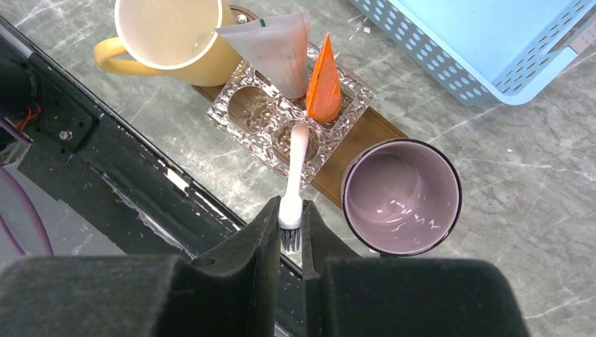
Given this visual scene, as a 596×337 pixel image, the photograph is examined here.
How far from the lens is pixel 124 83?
1.184ft

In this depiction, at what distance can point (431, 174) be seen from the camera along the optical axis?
0.255 m

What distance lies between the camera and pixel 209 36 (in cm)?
31.6

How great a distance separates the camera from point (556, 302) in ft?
1.092

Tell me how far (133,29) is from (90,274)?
256mm

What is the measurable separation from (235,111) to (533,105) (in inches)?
12.22

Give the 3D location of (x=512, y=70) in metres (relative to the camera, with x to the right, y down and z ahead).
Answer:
(0.206, -0.095, 0.297)

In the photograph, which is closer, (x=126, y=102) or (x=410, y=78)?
(x=410, y=78)

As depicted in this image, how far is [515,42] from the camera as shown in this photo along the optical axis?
0.317 meters

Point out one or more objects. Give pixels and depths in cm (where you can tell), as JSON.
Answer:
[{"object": "dark-brown tray", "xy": [372, 130], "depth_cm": 31.2}, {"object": "white toothbrush", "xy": [295, 165]}, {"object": "orange toothpaste", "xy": [324, 88], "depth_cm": 18.1}, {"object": "whitish tube", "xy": [270, 48], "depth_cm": 17.8}, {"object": "purple mug", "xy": [400, 194], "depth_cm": 31.2}, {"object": "clear glass holder", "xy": [242, 109]}]

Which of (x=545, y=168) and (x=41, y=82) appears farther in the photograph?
(x=41, y=82)

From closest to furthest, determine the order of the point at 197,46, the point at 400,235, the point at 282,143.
the point at 282,143
the point at 400,235
the point at 197,46

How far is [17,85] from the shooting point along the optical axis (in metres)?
0.332

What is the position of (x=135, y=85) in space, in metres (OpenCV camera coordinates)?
(-0.199, -0.097, 0.360)

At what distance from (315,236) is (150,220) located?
330 millimetres

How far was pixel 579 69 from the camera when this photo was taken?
1.038 ft

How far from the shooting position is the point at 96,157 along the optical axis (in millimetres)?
367

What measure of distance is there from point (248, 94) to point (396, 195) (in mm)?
179
